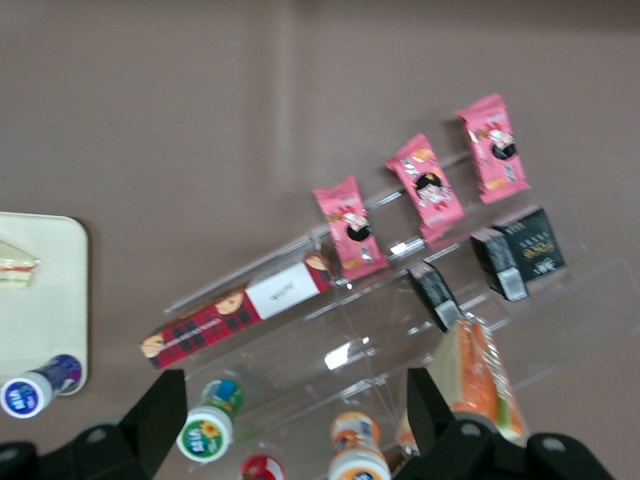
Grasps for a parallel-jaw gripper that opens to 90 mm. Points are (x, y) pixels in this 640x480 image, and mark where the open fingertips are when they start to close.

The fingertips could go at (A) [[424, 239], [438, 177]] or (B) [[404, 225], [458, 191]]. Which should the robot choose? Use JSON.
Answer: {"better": "B", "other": "finger_hits_object"}

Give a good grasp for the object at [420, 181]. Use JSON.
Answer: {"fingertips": [[399, 202], [447, 176]]}

